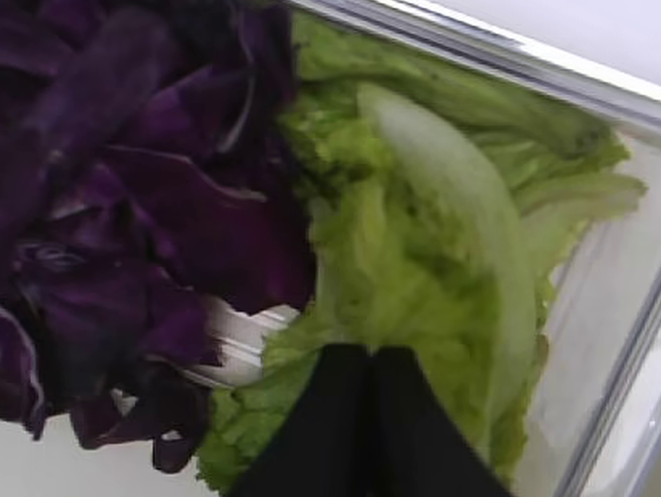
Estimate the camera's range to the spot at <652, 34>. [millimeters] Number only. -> 172
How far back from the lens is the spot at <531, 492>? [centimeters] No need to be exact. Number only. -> 21
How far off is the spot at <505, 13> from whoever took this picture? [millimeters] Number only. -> 175
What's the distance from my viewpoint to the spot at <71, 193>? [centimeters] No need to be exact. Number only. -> 17
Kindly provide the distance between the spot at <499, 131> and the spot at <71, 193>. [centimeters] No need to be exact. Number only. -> 9
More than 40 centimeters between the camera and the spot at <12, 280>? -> no
